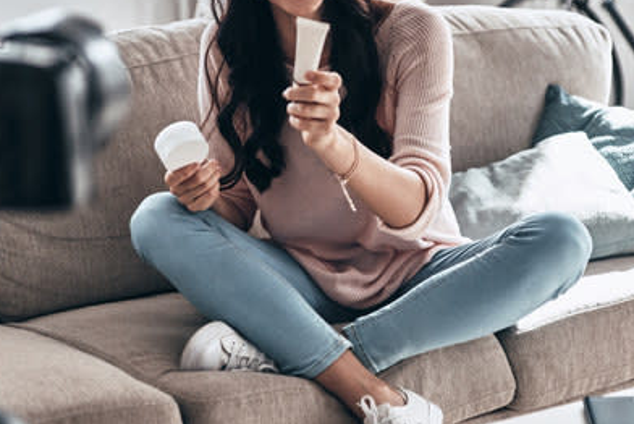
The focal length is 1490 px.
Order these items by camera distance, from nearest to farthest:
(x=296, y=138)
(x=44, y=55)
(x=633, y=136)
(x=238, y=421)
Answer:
(x=44, y=55) → (x=238, y=421) → (x=296, y=138) → (x=633, y=136)

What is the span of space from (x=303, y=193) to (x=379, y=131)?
0.47 feet

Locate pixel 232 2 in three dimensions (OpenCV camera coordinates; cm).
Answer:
(-13, -32, 225)

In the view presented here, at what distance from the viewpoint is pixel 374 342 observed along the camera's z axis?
1.96m

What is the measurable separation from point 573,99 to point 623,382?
2.28 ft

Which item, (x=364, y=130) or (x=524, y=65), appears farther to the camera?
(x=524, y=65)

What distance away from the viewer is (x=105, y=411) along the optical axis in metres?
1.81

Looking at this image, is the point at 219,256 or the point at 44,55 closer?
the point at 44,55

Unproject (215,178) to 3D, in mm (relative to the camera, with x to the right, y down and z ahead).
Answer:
(-142, -47, 2096)

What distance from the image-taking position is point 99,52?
0.65 meters

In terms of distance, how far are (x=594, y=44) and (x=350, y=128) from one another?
84 cm

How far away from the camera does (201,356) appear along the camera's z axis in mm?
1961

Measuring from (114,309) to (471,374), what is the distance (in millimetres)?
569

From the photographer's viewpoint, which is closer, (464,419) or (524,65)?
(464,419)

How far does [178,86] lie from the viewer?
2.42 metres

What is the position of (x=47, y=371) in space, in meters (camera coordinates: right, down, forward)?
(-0.34, 0.20, 1.90)

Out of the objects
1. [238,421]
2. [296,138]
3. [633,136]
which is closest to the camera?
[238,421]

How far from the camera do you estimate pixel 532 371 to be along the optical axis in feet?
6.88

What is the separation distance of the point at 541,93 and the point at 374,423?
105 centimetres

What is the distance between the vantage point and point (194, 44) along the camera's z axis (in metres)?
2.48

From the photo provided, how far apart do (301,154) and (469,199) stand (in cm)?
40

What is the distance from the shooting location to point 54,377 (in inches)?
73.8

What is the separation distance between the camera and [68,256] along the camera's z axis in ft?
7.54
